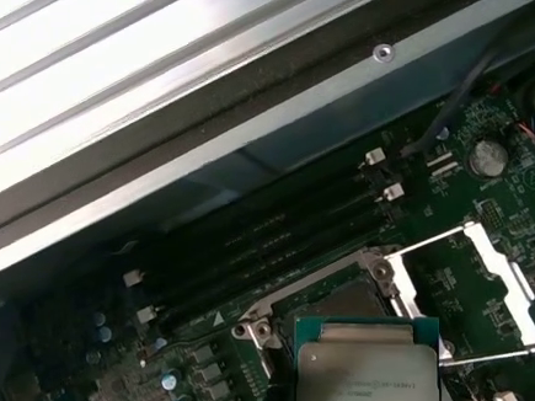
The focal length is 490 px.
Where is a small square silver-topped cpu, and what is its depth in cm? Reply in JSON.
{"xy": [368, 396], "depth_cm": 13.6}
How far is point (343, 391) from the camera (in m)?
0.137
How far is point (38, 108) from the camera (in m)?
0.276
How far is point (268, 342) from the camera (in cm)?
25.3
